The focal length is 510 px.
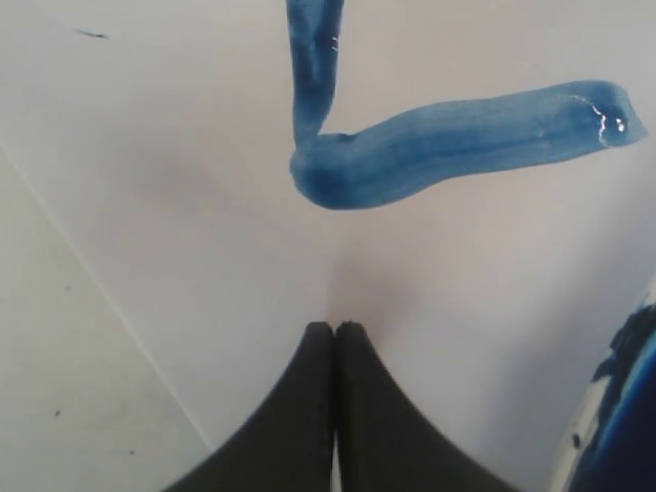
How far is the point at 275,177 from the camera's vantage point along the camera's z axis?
13.6 cm

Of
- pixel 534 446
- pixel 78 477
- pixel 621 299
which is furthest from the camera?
pixel 621 299

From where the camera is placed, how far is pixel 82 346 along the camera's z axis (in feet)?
0.381

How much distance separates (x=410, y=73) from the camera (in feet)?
0.514

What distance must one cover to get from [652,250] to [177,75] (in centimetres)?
14.9

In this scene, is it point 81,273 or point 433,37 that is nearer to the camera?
point 81,273

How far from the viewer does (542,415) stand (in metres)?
0.135

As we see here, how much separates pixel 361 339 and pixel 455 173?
67 millimetres

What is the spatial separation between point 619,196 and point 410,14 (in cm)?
8.8

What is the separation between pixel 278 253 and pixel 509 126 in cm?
8.5

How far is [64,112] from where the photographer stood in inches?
5.01

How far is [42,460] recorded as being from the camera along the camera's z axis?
0.109 metres

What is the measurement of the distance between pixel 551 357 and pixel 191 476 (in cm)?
10.8

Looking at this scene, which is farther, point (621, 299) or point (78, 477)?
point (621, 299)

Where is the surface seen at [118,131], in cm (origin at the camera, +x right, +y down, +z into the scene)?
(-5.2, -2.9, 12.9)

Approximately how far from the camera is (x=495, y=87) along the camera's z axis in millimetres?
163

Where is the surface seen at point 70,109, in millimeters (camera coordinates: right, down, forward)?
(-64, -34, 128)

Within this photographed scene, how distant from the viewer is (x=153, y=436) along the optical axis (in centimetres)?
11.6

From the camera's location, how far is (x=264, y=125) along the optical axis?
0.140 meters

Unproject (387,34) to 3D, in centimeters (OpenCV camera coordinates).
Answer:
(1.8, -6.6, 15.8)

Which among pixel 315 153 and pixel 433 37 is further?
pixel 433 37

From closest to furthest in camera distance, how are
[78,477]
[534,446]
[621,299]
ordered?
[78,477], [534,446], [621,299]

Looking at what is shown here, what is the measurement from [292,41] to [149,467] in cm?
11.6
